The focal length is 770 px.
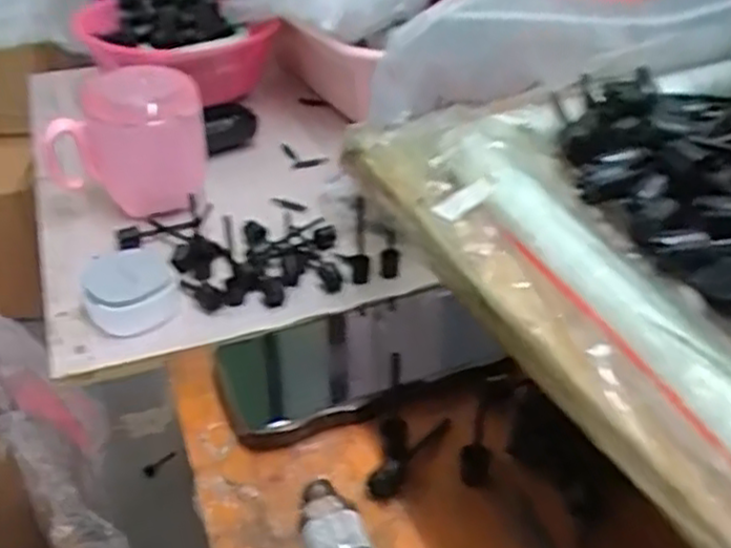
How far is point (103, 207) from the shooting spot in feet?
1.89

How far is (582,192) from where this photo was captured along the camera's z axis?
12.07 inches

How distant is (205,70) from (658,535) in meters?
0.52

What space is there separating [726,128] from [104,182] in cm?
42.7

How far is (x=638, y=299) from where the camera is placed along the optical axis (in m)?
0.25

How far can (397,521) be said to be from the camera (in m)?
0.36

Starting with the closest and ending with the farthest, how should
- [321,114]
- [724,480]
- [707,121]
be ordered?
[724,480]
[707,121]
[321,114]

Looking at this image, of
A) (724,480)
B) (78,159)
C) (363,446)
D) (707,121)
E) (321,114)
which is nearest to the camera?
(724,480)

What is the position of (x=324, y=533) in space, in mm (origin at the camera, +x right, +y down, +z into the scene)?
(-15, 92, 273)

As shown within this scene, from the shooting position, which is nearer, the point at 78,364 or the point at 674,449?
the point at 674,449

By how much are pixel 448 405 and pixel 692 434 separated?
0.686 ft

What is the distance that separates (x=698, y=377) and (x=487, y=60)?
1.061 feet

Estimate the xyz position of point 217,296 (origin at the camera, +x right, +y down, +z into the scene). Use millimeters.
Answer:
(-93, 14, 486)

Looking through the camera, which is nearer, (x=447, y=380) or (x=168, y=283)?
(x=447, y=380)

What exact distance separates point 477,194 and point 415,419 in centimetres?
14.1

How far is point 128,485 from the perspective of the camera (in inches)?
50.54

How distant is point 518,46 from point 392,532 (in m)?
0.32

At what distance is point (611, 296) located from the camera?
0.26 metres

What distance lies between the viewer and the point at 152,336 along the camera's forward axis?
472 millimetres

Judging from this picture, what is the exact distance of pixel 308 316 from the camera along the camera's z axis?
461mm

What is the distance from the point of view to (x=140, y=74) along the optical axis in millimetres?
537

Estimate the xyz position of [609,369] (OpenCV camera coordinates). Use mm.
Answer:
(75, 29, 238)

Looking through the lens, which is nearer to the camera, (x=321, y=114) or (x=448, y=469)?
(x=448, y=469)
